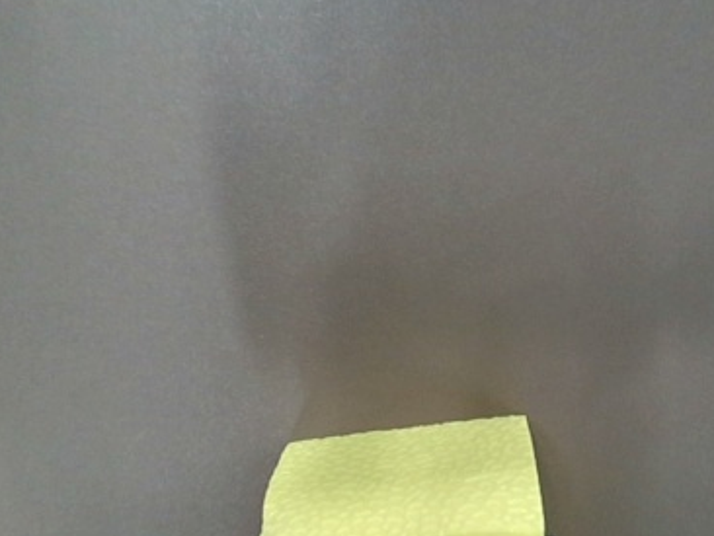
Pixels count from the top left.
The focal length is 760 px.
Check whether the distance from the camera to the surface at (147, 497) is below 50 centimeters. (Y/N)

Y.

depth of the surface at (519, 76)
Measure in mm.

169 millimeters.

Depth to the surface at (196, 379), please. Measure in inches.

7.5 inches.

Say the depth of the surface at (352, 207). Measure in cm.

17.9 centimeters.

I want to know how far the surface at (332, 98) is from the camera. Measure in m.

0.175 meters.

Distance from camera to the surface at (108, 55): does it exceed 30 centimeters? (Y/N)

N.

